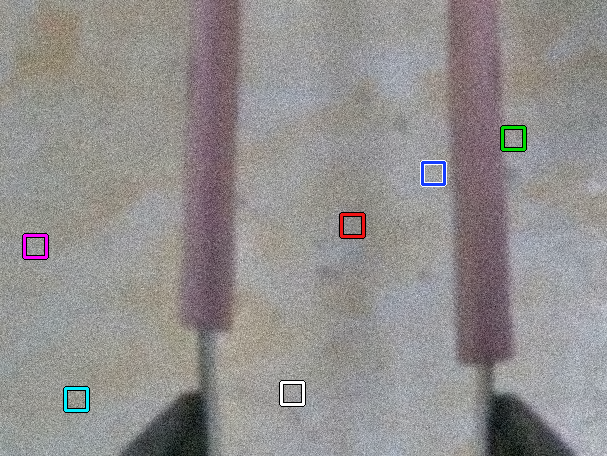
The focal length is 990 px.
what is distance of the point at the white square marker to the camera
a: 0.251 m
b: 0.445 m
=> a: 0.251 m
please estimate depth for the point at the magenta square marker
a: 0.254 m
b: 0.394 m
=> a: 0.254 m
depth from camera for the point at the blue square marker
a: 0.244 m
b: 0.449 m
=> a: 0.244 m
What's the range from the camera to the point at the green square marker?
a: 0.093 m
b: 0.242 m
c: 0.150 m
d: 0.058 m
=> b: 0.242 m
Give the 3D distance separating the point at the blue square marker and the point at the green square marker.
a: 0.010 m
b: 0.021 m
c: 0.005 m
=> b: 0.021 m
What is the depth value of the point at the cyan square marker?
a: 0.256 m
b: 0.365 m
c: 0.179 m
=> a: 0.256 m
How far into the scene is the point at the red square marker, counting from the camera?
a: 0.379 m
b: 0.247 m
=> b: 0.247 m
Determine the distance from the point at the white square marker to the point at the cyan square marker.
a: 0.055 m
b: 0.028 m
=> a: 0.055 m
